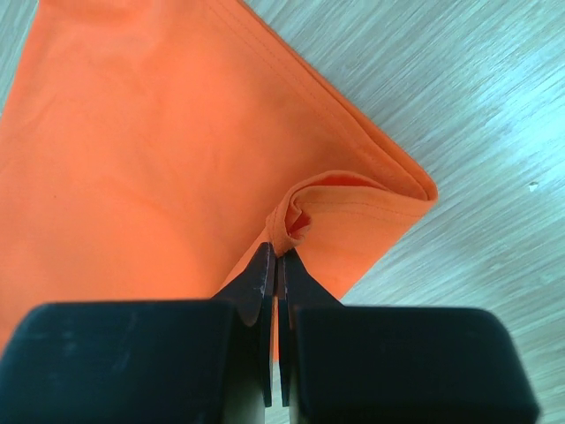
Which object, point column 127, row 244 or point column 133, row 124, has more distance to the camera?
Farther: point column 127, row 244

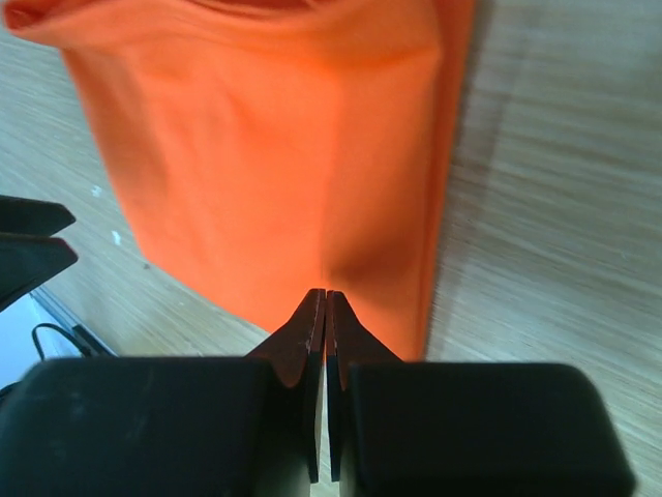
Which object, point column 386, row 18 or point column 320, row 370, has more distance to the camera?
Farther: point column 386, row 18

